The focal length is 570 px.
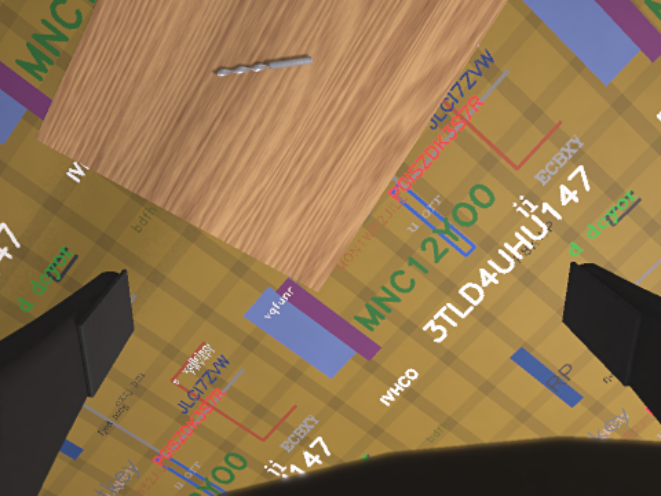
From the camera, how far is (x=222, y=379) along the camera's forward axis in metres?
0.424

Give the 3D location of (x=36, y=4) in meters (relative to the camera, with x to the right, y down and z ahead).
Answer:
(-0.176, -0.146, 0.335)

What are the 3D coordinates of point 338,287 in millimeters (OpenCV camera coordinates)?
(5, 28, 407)

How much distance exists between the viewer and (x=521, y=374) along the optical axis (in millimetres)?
441

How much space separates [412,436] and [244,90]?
29.2cm

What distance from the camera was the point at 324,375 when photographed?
429 mm

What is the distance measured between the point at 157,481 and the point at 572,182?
1.265 feet

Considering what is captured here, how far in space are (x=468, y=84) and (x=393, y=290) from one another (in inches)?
5.85

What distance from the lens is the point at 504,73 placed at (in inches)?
14.50

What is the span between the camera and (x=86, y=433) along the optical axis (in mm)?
431

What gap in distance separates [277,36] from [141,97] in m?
0.094

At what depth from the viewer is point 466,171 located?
387 millimetres

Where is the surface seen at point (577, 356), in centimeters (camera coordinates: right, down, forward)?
(18.9, 8.3, 43.9)

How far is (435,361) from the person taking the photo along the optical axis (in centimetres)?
43.2

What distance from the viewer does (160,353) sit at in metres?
0.414

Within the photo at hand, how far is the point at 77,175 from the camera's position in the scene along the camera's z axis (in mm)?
369
